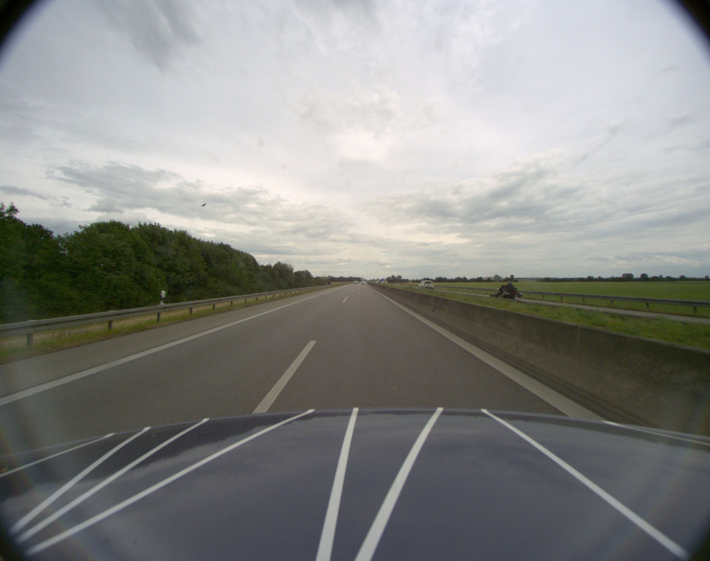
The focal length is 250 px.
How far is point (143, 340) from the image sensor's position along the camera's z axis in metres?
7.63

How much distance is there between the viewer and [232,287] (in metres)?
53.7

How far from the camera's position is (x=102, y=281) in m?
30.0

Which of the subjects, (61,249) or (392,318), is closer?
(392,318)

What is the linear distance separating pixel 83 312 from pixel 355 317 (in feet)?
112

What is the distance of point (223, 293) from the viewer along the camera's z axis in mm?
49745

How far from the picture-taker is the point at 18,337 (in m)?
5.87

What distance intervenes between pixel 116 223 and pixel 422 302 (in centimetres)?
4677

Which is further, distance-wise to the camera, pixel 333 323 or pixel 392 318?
pixel 392 318

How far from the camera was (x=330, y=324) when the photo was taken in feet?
31.7

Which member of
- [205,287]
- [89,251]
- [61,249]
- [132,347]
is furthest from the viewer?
[205,287]

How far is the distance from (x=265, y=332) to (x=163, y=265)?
43.3 meters

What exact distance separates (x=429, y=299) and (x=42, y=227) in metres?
95.3

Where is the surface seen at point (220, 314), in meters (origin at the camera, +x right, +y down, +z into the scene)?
(-7.37, 1.68, 13.53)

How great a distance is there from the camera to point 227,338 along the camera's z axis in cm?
769

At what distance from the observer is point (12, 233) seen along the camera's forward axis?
76.3ft

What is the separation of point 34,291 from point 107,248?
30.4ft

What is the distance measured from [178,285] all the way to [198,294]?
3.54 meters

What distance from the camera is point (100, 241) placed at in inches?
1225

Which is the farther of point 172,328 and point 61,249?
point 61,249

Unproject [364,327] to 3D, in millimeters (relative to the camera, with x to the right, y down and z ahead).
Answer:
(284, 1559, 8889)

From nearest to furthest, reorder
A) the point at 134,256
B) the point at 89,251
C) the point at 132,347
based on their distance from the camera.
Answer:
1. the point at 132,347
2. the point at 89,251
3. the point at 134,256

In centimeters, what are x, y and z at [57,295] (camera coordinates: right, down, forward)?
(-2963, 118, 2475)
